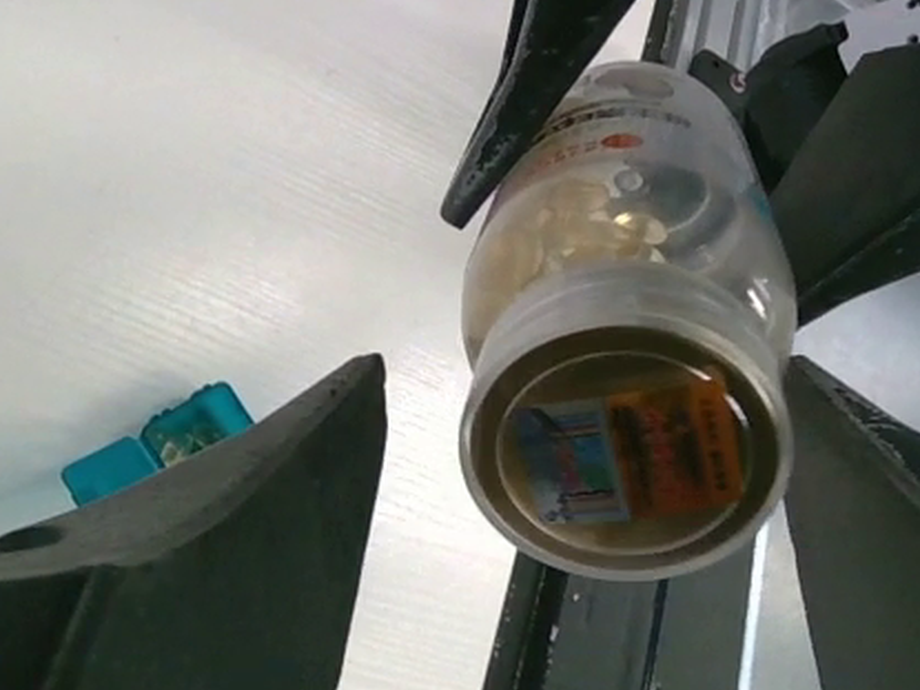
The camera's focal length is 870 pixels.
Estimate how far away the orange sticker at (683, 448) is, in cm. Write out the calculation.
Physical size ≈ 1.5 cm
Edge pixels: (616, 460), (736, 439)
Size in the image = √((736 − 616)² + (460 − 439)²) = 122 px
Distance = focal length × physical size ÷ size in the image = 870 × 1.5 ÷ 122 = 10.7 cm
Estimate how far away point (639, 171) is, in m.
0.125
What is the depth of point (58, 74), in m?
0.382
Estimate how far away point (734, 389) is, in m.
0.101
